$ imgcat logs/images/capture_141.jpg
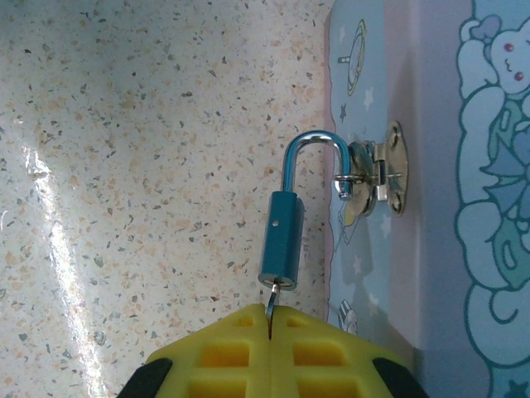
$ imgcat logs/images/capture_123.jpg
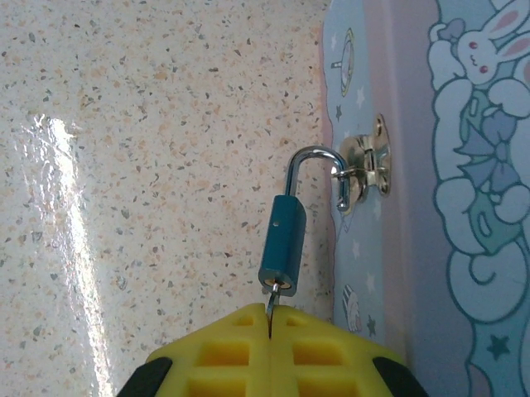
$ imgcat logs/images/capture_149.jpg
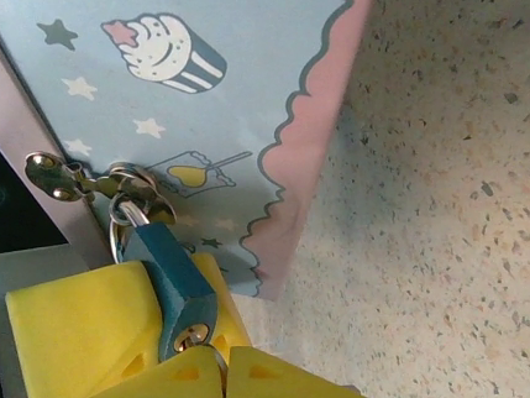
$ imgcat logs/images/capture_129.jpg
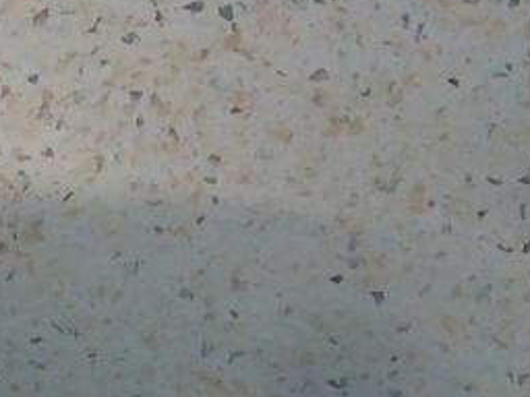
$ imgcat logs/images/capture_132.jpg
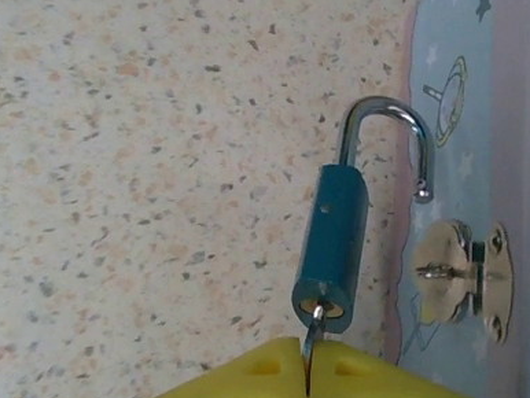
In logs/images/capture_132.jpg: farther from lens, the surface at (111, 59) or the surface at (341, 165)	The surface at (111, 59).
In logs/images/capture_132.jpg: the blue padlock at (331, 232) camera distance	3.5 inches.
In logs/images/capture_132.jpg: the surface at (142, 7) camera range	6.2 inches.
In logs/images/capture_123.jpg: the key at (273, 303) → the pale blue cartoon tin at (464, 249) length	1.9 inches.
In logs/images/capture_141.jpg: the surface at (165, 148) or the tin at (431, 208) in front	The tin at (431, 208).
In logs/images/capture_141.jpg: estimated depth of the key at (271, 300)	3.4 inches.
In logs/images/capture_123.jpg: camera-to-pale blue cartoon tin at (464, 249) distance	2.5 inches.
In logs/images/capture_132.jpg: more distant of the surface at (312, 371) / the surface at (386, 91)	The surface at (386, 91).
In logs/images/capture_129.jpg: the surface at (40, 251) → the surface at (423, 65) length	3.3 inches.
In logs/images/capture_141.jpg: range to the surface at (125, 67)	5.3 inches.
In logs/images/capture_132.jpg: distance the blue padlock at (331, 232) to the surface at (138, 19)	4.0 inches.
